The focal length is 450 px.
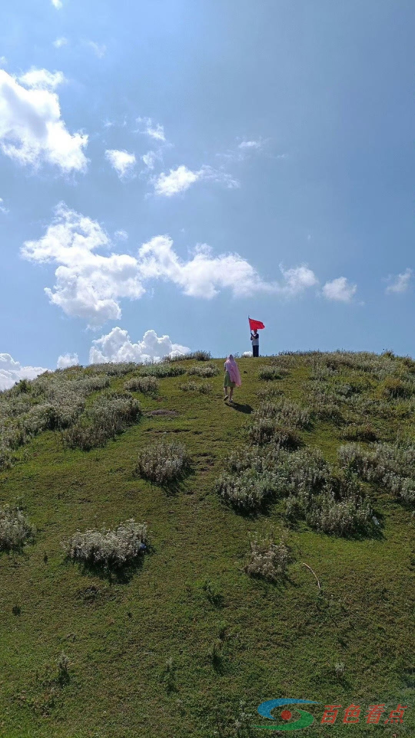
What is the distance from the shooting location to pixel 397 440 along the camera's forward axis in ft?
47.2

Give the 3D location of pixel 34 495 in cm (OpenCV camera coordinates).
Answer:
(-453, 330, 1179)

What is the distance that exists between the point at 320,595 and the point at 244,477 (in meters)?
3.93

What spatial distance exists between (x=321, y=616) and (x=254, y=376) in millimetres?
14167

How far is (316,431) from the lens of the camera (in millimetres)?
15141

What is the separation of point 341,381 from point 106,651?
1532 centimetres

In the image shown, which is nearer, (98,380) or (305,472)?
(305,472)

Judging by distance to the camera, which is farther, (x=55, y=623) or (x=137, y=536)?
(x=137, y=536)

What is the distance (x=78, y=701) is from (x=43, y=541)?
13.2 feet

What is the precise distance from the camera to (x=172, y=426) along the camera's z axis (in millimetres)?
15641

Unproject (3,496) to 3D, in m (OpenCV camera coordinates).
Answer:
(-5.33, 3.33, 11.76)

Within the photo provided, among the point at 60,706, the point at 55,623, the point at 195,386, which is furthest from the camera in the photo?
the point at 195,386

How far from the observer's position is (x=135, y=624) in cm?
755

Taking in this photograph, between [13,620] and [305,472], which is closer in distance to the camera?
[13,620]

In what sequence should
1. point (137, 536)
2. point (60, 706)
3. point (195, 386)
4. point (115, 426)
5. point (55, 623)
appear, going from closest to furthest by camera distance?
1. point (60, 706)
2. point (55, 623)
3. point (137, 536)
4. point (115, 426)
5. point (195, 386)

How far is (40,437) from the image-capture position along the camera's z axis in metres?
15.7

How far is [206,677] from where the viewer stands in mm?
6598

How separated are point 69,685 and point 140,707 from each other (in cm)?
115

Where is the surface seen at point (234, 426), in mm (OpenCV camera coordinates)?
(901, 1952, 15211)

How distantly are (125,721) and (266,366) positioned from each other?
56.3 ft

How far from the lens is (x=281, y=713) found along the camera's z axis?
6141mm

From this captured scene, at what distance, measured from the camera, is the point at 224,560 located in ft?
29.4

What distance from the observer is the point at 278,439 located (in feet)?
45.3
